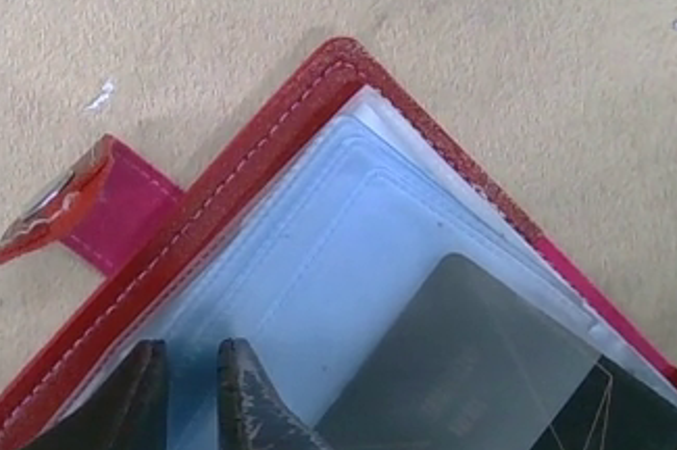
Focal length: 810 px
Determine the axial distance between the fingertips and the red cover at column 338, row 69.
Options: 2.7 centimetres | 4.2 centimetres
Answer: 4.2 centimetres
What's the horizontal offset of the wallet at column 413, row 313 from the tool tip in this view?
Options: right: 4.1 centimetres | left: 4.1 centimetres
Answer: right: 4.1 centimetres
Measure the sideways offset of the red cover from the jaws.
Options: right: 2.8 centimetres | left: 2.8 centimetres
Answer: right: 2.8 centimetres
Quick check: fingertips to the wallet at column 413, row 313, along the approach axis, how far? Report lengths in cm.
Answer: 0.7 centimetres
